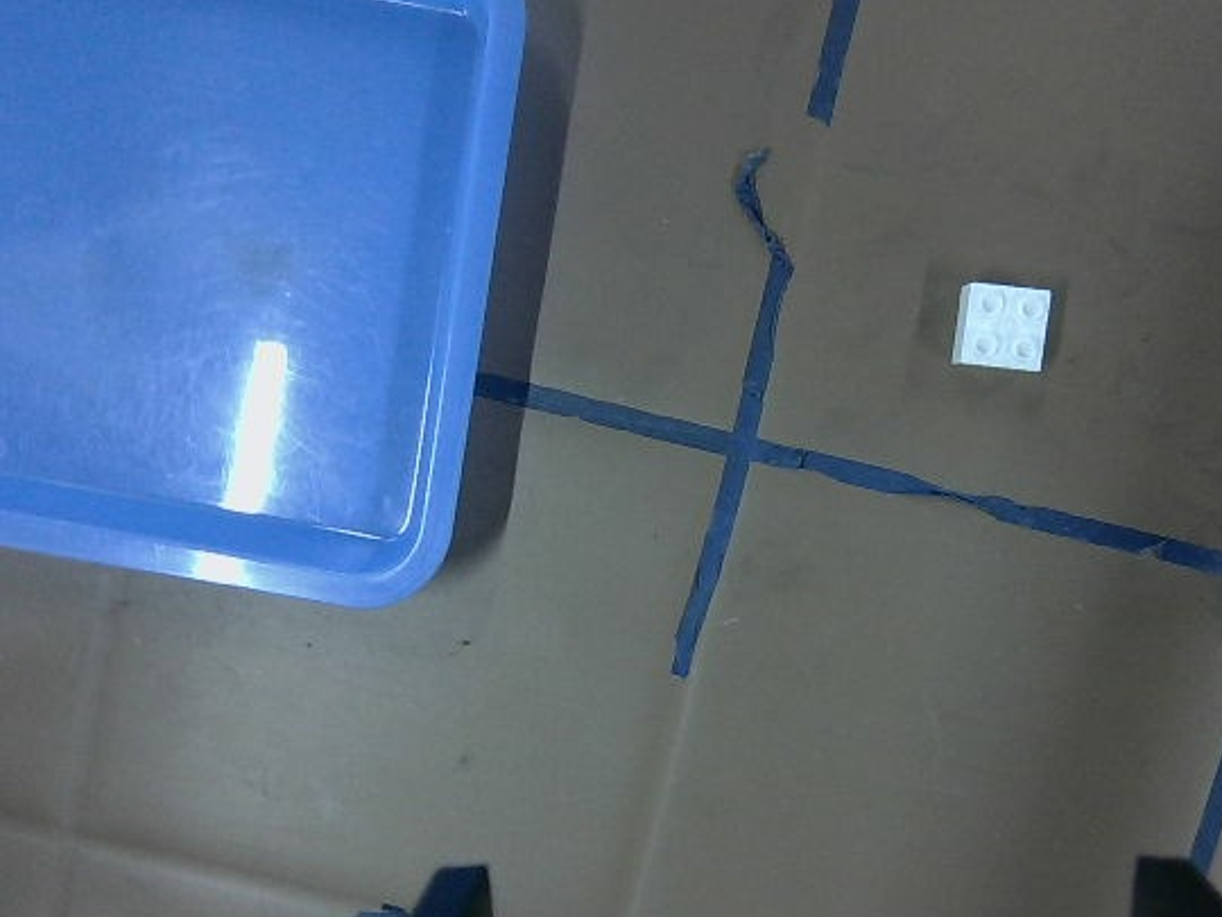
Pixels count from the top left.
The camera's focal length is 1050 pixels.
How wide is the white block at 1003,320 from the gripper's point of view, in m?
I'd estimate 0.034 m.
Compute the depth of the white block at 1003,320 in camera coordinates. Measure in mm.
Its depth is about 406 mm.
